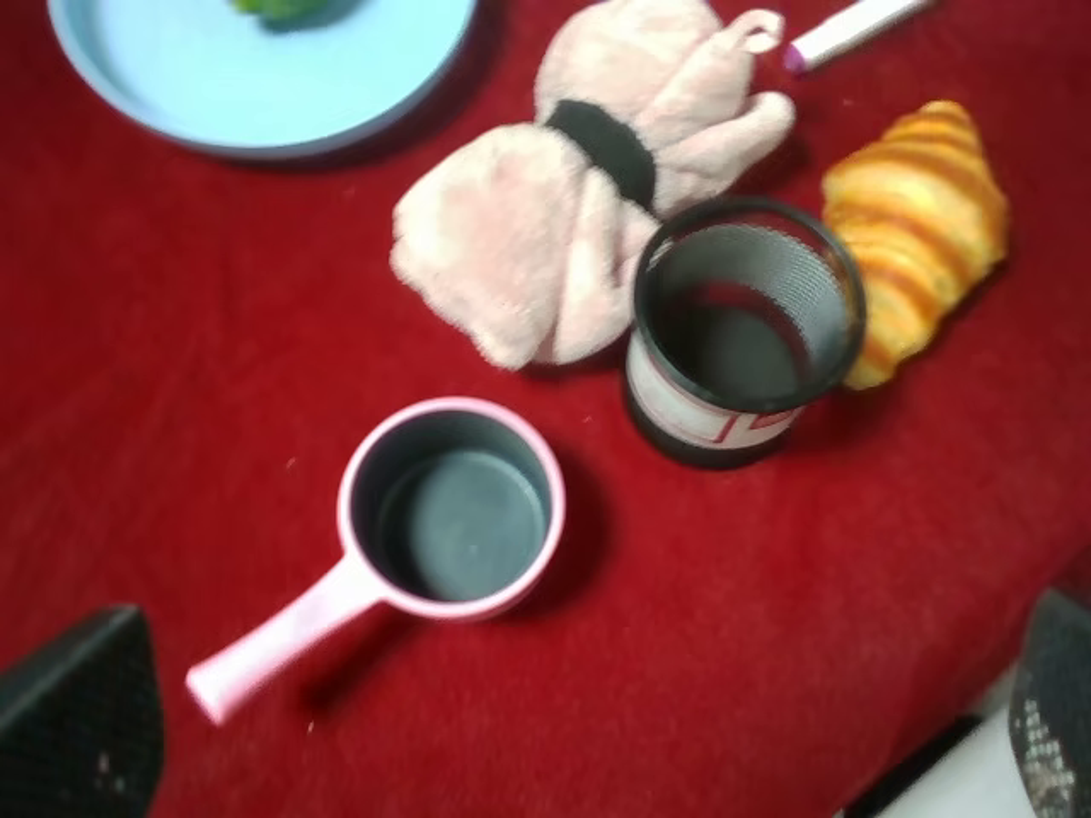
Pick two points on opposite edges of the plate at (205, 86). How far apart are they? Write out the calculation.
Real span ≈ 17.3 cm
Edges: (86, 82), (454, 82)
Span in pixels = 454 - 86 = 368 px
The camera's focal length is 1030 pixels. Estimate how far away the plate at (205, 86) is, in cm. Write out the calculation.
Distance = focal length · real span / span in pixels = 1030 · 17.3 / 368 = 48.4 cm
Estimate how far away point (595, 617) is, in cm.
44.6
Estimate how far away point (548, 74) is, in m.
0.481
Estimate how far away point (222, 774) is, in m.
0.422
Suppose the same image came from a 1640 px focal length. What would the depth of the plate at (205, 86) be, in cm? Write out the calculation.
Distance = focal length · real span / span in pixels = 1640 · 17.3 / 368 = 77.1 cm
